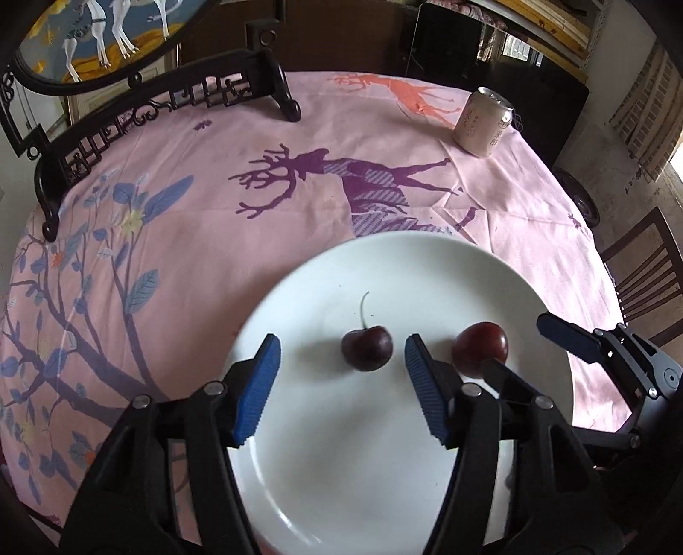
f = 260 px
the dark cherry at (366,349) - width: 29 mm
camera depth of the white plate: 128 mm
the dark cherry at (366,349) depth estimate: 140 mm
